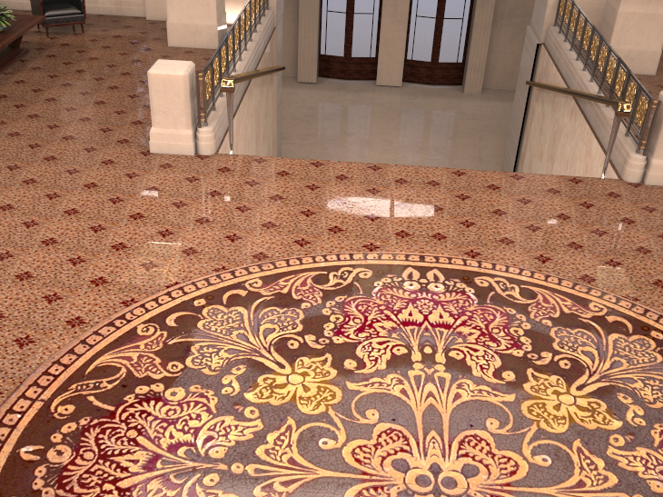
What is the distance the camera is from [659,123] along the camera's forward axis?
25.6 feet

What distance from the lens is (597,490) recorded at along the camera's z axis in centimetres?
430

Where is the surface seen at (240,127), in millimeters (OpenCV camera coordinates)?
(-1064, -1392, 9512)

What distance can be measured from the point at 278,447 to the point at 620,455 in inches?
78.0

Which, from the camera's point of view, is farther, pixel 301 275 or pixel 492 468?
pixel 301 275

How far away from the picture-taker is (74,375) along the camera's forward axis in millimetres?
4966

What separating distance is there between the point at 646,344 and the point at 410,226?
2227mm

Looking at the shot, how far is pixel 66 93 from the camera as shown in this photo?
31.3ft

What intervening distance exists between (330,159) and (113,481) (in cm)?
1209

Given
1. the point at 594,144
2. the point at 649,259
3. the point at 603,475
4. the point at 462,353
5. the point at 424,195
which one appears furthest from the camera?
the point at 594,144

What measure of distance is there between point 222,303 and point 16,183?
110 inches

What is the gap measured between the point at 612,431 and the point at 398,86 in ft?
52.5

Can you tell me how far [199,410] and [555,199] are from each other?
4.27 m

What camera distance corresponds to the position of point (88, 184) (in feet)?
24.2

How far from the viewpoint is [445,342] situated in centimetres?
547

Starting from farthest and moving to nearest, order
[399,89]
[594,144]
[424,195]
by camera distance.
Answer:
1. [399,89]
2. [594,144]
3. [424,195]

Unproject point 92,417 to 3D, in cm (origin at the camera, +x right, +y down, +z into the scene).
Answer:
(-141, 99, 463)

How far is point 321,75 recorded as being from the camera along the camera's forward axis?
20209 mm

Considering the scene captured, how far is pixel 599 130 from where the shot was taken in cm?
898

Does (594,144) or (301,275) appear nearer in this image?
(301,275)

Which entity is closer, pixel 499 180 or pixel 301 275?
pixel 301 275

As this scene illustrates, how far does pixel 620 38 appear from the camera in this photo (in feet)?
36.0

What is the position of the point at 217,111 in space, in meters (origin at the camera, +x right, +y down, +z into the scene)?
(-1.18, -1.40, 8.47)
